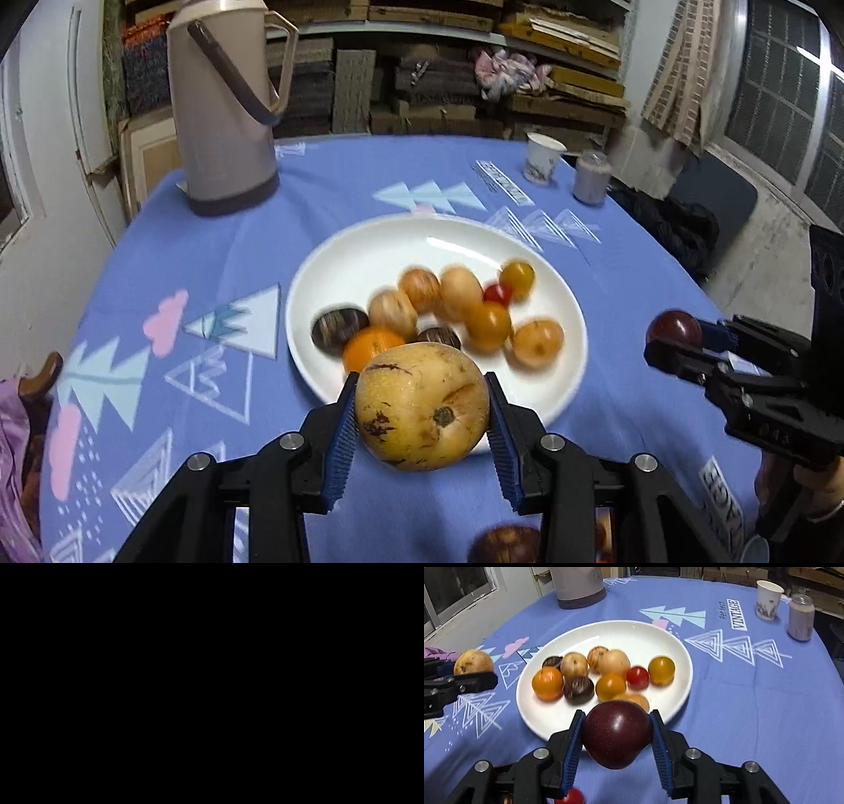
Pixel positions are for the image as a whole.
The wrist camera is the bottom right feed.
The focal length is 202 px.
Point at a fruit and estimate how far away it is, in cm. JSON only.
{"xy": [473, 662], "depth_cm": 15.4}
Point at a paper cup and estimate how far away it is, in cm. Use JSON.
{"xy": [768, 600], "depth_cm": 34.6}
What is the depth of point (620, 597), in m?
0.57
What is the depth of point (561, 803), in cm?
15.1
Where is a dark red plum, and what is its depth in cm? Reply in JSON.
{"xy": [617, 733], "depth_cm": 9.4}
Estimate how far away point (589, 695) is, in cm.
26.8
